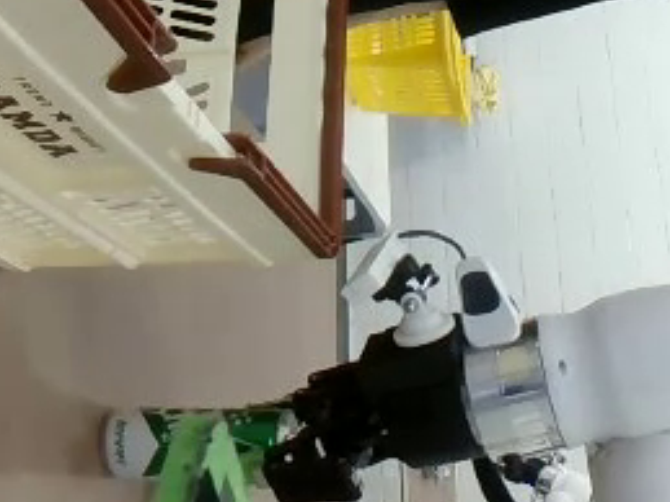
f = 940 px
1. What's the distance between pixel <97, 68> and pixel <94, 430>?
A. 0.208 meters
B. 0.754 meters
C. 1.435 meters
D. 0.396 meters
D. 0.396 meters
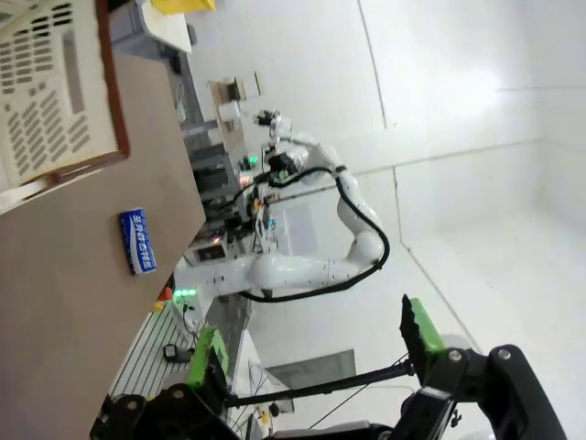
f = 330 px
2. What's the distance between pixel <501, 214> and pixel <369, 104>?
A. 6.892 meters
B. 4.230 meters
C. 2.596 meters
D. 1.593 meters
C. 2.596 meters
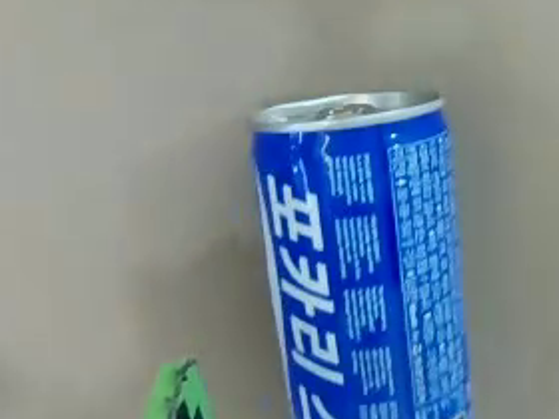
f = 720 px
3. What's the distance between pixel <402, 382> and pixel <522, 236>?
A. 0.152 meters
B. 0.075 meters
B. 0.075 meters
